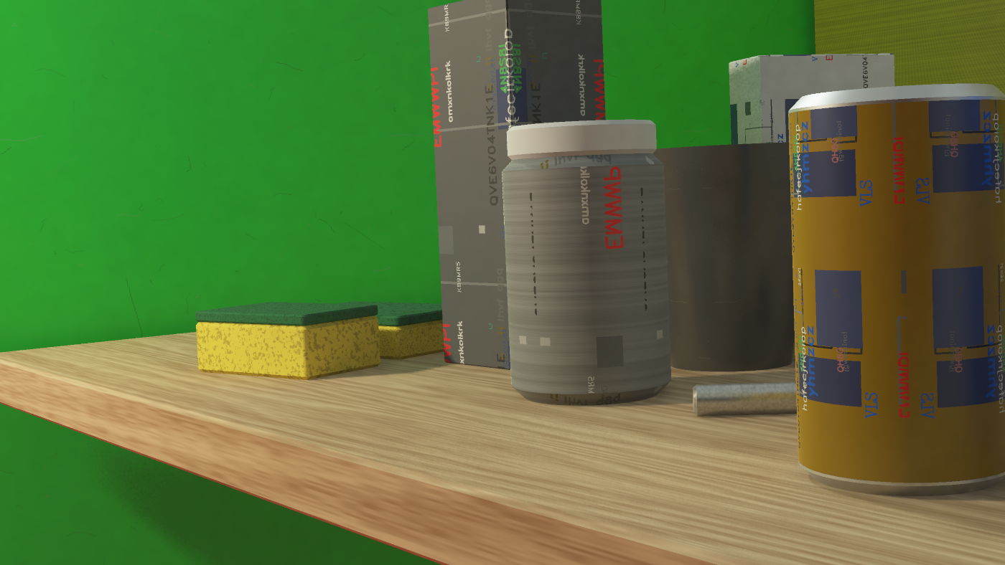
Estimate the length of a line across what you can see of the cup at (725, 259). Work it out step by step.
Physical span: about 11.5 cm
Endpoints: (720, 144), (731, 371)
Span in pixels = sqrt((731 - 720)^2 + (371 - 144)^2) = 227 px
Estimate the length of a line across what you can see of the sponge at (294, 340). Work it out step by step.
Physical span: about 10.5 cm
Endpoints: (197, 338), (379, 343)
Span in pixels = sqrt((379 - 197)^2 + (343 - 338)^2) = 182 px
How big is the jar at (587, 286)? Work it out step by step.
Physical span: about 12.4 cm
Endpoints: (580, 121), (593, 404)
Span in pixels = sqrt((593 - 580)^2 + (404 - 121)^2) = 283 px
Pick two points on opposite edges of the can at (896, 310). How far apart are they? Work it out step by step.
Physical span: about 12.1 cm
Endpoints: (896, 86), (896, 495)
Span in pixels = 495 - 86 = 409 px
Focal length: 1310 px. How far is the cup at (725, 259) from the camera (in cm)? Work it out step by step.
Distance from the camera = focal length * physical span / span in pixels = 1310 * 11.5 / 227 = 66.4 cm
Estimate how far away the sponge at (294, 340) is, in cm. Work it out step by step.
Distance from the camera = focal length * physical span / span in pixels = 1310 * 10.5 / 182 = 75.6 cm
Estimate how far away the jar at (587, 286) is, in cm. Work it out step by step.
Distance from the camera = focal length * physical span / span in pixels = 1310 * 12.4 / 283 = 57.4 cm
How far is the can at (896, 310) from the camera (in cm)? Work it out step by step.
Distance from the camera = focal length * physical span / span in pixels = 1310 * 12.1 / 409 = 38.8 cm
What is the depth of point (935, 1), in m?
1.296
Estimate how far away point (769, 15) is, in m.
1.389
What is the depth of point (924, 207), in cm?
38.2
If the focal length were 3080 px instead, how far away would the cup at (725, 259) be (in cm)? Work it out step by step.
Distance from the camera = focal length * physical span / span in pixels = 3080 * 11.5 / 227 = 156.0 cm
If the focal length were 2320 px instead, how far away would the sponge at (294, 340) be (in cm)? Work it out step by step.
Distance from the camera = focal length * physical span / span in pixels = 2320 * 10.5 / 182 = 133.8 cm
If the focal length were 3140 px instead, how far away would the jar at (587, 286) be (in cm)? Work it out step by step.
Distance from the camera = focal length * physical span / span in pixels = 3140 * 12.4 / 283 = 137.6 cm
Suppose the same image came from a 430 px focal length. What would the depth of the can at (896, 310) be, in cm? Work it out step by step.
Distance from the camera = focal length * physical span / span in pixels = 430 * 12.1 / 409 = 12.7 cm
